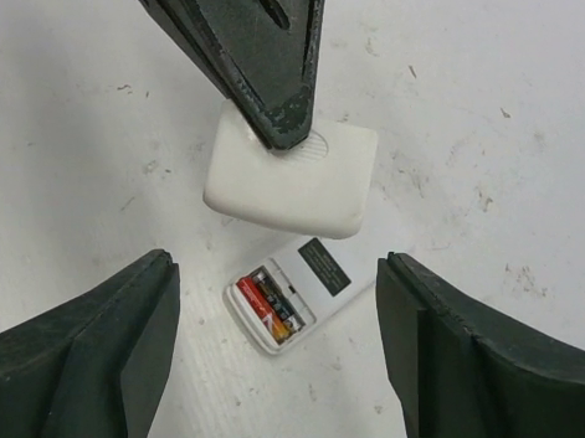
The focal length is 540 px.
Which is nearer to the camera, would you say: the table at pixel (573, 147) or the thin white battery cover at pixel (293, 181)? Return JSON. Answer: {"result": "thin white battery cover"}
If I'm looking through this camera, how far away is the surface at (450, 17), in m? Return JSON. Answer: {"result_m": 0.496}
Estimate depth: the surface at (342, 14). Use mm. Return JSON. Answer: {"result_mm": 455}
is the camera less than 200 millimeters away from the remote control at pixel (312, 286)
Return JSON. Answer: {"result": false}
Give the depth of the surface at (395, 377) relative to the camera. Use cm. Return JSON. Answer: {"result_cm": 12.9}
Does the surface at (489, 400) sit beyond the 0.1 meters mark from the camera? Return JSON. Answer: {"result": false}
